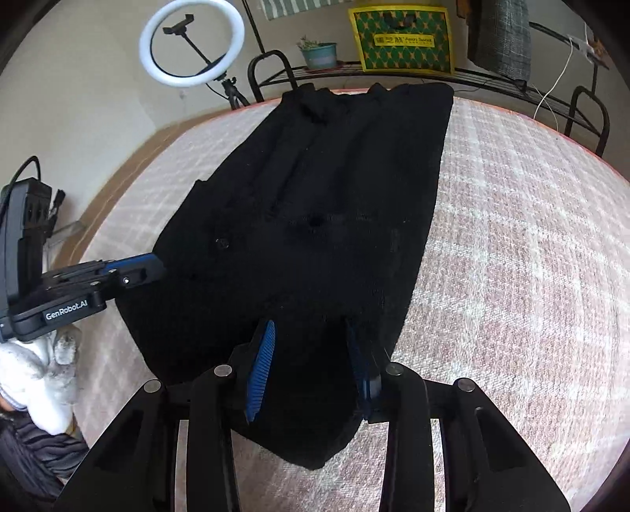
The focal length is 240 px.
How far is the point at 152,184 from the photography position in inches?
15.26

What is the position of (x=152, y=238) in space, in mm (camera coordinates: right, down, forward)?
(-203, -29, 261)

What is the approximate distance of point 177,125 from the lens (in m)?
1.791

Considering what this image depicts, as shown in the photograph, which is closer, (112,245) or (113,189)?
(112,245)

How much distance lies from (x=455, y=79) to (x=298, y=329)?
2.990 feet

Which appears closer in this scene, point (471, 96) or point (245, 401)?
point (245, 401)

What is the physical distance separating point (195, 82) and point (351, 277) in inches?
22.97

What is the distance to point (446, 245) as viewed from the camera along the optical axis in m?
0.146

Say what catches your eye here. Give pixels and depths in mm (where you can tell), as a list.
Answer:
- black wire rack (491,77)
- tabletop (512,256): 125 mm

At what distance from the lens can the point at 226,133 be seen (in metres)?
0.378

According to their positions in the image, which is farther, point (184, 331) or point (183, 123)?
point (183, 123)

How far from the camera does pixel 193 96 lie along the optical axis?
5.011 ft

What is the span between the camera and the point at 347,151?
0.195m

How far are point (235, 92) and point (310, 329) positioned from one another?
23.40 inches

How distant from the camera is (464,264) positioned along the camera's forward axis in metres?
0.135

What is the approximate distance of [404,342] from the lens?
0.400 ft

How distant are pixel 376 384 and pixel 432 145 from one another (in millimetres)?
206

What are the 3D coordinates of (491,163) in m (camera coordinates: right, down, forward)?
(0.180, -0.097, 0.175)
